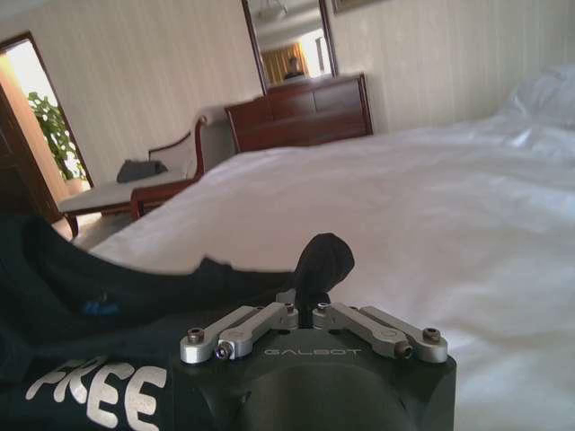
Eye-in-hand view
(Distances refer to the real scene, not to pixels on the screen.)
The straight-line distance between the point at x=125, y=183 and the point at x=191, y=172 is 1.01m.
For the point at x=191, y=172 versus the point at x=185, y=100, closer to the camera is the point at x=191, y=172.
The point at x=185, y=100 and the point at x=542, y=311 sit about 3.63m from each other.
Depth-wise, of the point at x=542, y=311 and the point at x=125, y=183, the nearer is the point at x=542, y=311.
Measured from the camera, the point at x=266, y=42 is 3.08m away.
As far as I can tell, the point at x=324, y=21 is 2.91m from the camera.
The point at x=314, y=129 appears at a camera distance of 2.83m.
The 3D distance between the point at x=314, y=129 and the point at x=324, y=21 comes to 0.93m.
